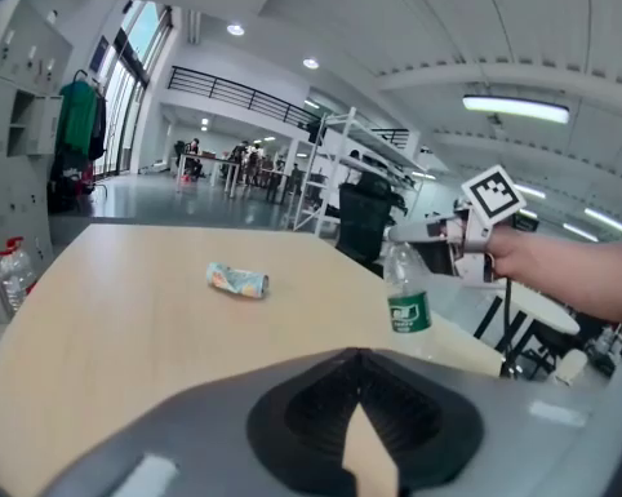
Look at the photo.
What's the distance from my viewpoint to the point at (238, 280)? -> 0.44 meters
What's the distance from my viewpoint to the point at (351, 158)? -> 2.06 meters
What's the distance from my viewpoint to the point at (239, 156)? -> 5.53 meters
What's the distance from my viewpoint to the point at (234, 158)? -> 5.54 meters
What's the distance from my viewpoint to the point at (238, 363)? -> 0.28 meters
